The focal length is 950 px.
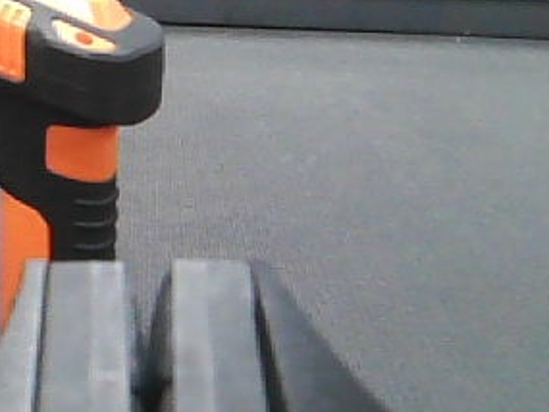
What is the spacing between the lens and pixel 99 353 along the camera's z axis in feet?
0.32

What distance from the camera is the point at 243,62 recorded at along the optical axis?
85.4 cm

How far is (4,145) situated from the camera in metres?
0.33

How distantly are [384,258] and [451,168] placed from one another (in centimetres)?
15.2

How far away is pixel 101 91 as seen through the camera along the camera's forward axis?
305mm

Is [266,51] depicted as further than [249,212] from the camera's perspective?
Yes

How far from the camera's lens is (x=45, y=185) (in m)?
0.34

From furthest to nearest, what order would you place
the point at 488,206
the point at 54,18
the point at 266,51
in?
the point at 266,51, the point at 488,206, the point at 54,18

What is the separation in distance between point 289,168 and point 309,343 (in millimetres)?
540

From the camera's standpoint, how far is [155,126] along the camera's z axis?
0.69 m

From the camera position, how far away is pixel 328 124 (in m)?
0.72

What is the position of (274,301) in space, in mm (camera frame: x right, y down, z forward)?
(0, 11, 111)

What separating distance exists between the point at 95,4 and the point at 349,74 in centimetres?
54.5

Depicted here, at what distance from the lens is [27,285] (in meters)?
0.11

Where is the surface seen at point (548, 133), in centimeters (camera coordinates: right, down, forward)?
(20.2, -5.6, 74.3)

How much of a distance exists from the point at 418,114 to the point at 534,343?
0.32 metres

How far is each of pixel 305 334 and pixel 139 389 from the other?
21 mm

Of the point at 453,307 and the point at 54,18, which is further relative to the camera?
the point at 453,307

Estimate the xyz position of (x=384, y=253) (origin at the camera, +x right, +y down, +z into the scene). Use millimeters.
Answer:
(59, 25, 543)

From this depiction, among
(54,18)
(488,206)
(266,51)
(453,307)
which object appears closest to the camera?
(54,18)

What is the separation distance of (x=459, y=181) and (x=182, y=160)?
0.593ft

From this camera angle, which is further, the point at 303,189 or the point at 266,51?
the point at 266,51

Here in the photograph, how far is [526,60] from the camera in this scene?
0.92 metres
